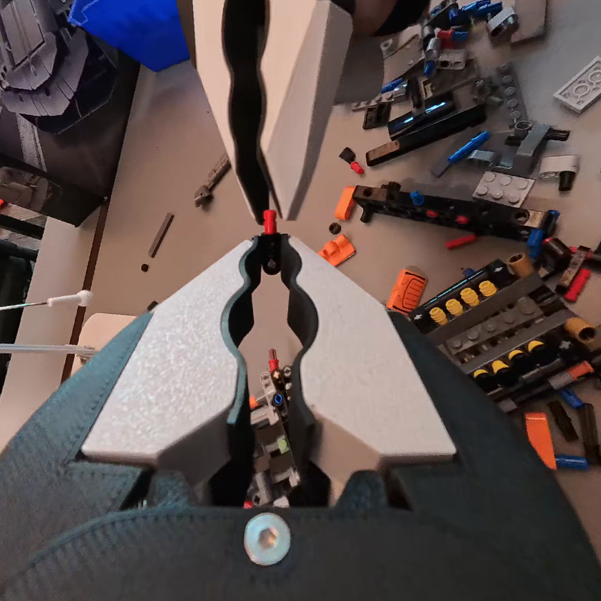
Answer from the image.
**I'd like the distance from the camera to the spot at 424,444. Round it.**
7 centimetres

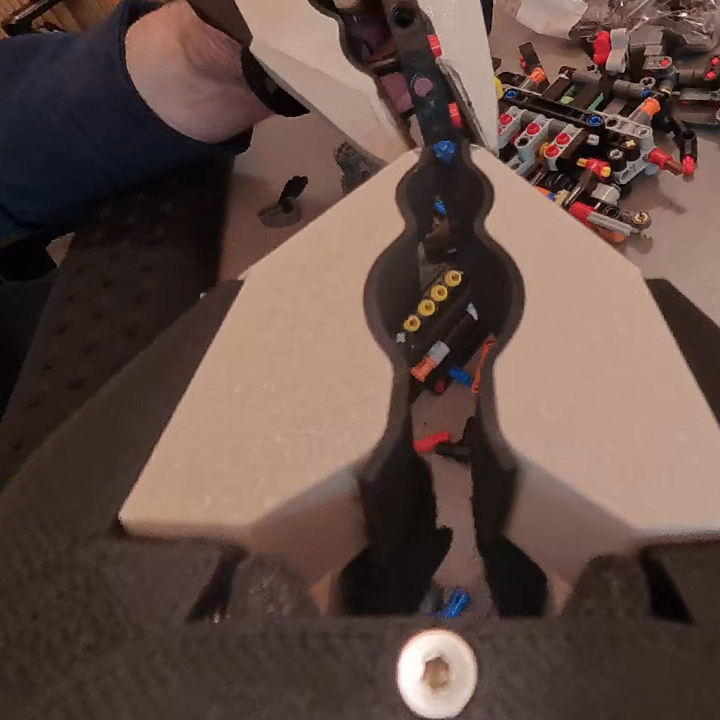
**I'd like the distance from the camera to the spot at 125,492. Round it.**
7 centimetres

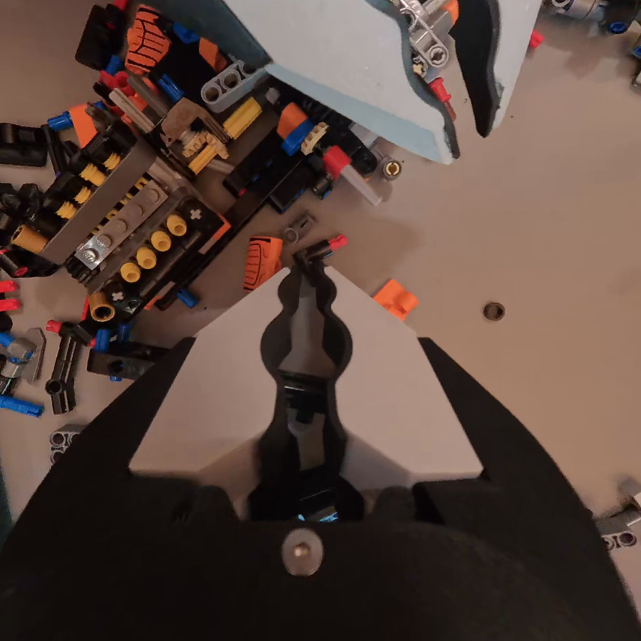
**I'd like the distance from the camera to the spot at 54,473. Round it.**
6 centimetres

